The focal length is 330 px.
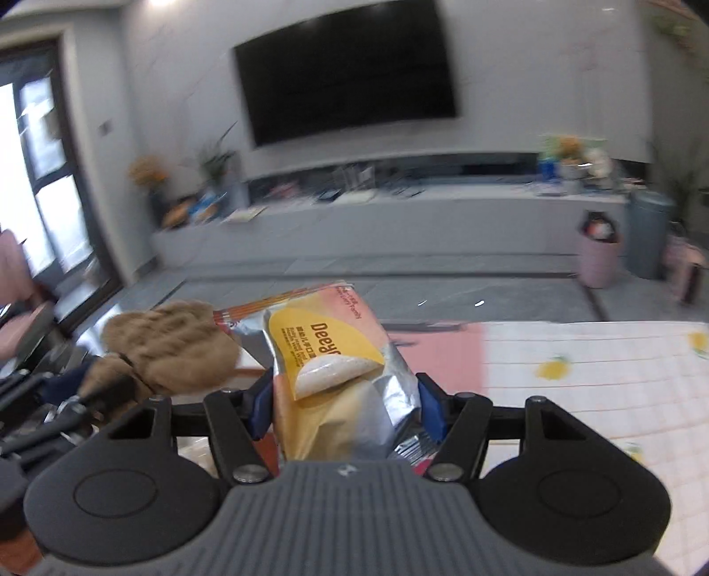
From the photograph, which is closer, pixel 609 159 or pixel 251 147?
pixel 609 159

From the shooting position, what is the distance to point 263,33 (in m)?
1.337

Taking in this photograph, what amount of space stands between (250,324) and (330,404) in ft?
0.156

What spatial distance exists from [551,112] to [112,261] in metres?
3.036

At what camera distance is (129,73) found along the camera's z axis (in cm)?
170.5

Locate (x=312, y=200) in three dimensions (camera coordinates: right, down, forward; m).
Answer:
(-0.208, -0.549, 1.797)

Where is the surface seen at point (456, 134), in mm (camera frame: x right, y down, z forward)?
(539, -834, 1483)

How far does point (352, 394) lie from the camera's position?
0.105 m

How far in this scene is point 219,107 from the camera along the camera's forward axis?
171.8 centimetres

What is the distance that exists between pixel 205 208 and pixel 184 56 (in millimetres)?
1110

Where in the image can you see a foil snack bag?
(328,355)

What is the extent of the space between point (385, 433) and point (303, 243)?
5.825ft

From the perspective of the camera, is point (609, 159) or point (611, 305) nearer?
point (611, 305)

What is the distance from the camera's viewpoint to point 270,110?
1578 mm

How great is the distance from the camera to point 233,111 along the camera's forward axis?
5.636 ft

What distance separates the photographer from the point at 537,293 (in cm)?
123.4

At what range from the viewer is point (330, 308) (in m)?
0.139

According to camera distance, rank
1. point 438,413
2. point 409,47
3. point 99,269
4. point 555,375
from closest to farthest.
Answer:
1. point 438,413
2. point 555,375
3. point 409,47
4. point 99,269
